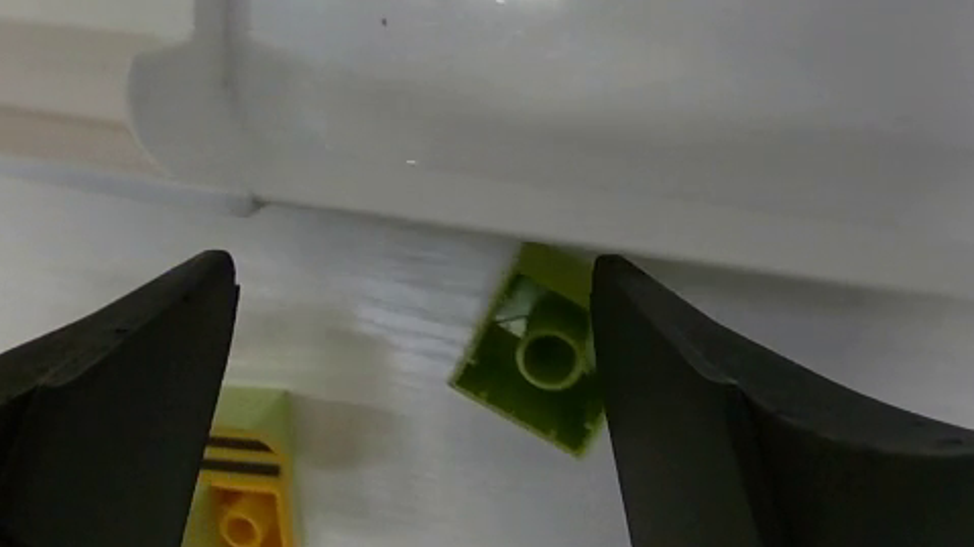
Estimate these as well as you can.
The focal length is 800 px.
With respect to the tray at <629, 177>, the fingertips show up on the left side of the frame.
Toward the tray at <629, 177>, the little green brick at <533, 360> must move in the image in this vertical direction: up.
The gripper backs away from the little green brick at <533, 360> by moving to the left.
